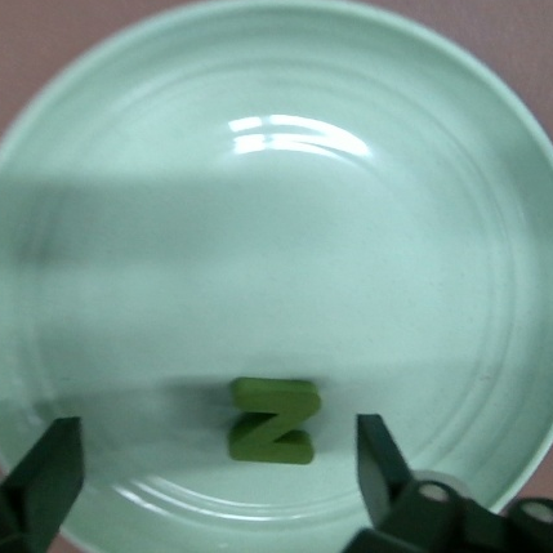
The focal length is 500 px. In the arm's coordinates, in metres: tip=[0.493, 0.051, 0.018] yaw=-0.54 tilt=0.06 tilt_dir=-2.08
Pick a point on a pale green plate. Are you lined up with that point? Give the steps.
Pale green plate: at (279, 186)
Spot straight below the gripper: (221, 400)
Gap right in the picture ≈ 0.021 m
Gap up in the picture ≈ 0.077 m
Picture right, in the arm's axes = (cos(yaw), sin(yaw)) = (cos(-0.54), sin(-0.54)) = (0.858, -0.514)
Picture up, in the arm's axes = (-sin(yaw), cos(yaw)) = (0.514, 0.858)
Move = gap right · picture right + gap up · picture up = 0.021 · (0.858, -0.514) + 0.077 · (0.514, 0.858) = (0.058, 0.055) m
Goal = tip + move = (0.493, 0.051) + (0.058, 0.055) = (0.551, 0.106) m
Length of the move = √(0.058² + 0.055²) = 0.080 m
Lined up (within 0.02 m)? 0.080 ≥ 0.02, so no
